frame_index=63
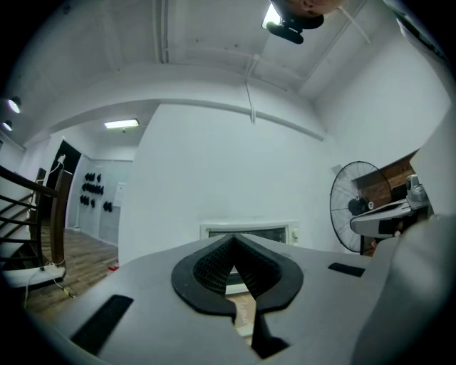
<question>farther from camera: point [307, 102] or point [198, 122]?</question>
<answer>Point [307, 102]</answer>
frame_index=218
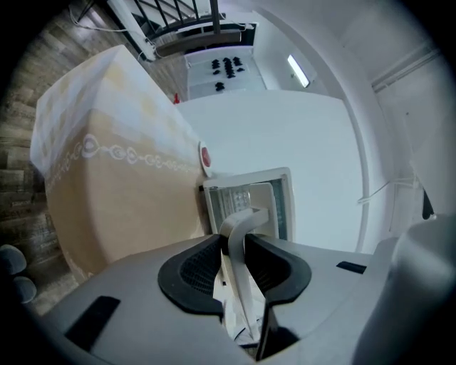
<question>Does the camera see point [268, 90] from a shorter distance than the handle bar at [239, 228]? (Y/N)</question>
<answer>N</answer>
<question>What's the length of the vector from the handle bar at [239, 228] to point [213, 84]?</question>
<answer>364.0 cm</answer>
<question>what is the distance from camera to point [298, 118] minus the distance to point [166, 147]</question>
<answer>45.9 cm</answer>
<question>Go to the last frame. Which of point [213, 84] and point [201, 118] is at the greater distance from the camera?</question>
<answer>Point [213, 84]</answer>
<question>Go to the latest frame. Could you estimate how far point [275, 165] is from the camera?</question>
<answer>63.3 cm</answer>
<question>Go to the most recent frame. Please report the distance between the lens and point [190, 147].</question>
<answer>28.3 cm</answer>
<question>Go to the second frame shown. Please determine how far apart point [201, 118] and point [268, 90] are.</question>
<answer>53.0 cm</answer>
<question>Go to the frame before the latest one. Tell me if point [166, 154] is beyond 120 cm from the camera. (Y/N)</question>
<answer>N</answer>
